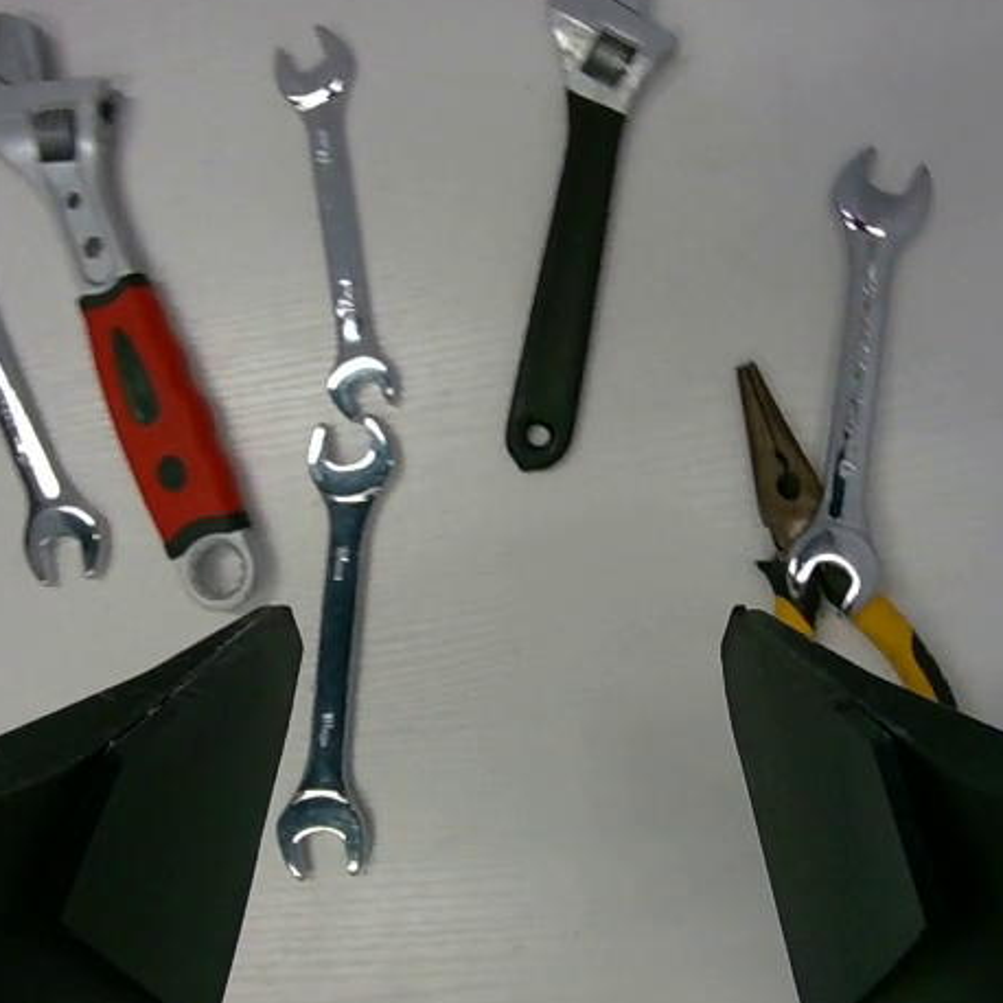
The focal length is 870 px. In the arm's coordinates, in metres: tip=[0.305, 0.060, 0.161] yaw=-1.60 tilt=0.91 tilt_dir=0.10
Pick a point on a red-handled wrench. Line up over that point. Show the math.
Red-handled wrench: pixel (143, 404)
Spot straight below the gripper: (585, 584)
Gap right in the picture ≈ -0.161 m
Gap up in the picture ≈ 0.066 m
Picture right, in the arm's axes = (cos(yaw), sin(yaw)) = (cos(-1.60), sin(-1.60)) = (-0.029, -1.000)
Picture up, in the arm's axes = (-sin(yaw), cos(yaw)) = (1.000, -0.029)
Move = gap right * picture right + gap up * picture up = -0.161 * (-0.029, -1.000) + 0.066 * (1.000, -0.029) = (0.071, 0.159) m
Goal = tip + move = (0.305, 0.060) + (0.071, 0.159) = (0.376, 0.219) m
Distance to move = sqrt(0.071^2 + 0.159^2) = 0.174 m
Lined up to begin with (within 0.02 m)? 0.174 >= 0.02, so no
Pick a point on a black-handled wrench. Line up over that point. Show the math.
Black-handled wrench: pixel (568, 272)
Spot straight below the gripper: (585, 584)
Gap right in the picture ≈ -0.004 m
Gap up in the picture ≈ 0.108 m
Picture right, in the arm's axes = (cos(yaw), sin(yaw)) = (cos(-1.60), sin(-1.60)) = (-0.029, -1.000)
Picture up, in the arm's axes = (-sin(yaw), cos(yaw)) = (1.000, -0.029)
Move = gap right * picture right + gap up * picture up = -0.004 * (-0.029, -1.000) + 0.108 * (1.000, -0.029) = (0.108, 0.001) m
Goal = tip + move = (0.305, 0.060) + (0.108, 0.001) = (0.413, 0.061) m
Distance to move = sqrt(0.108^2 + 0.001^2) = 0.108 m
Lined up to begin with (within 0.02 m)? 0.108 >= 0.02, so no
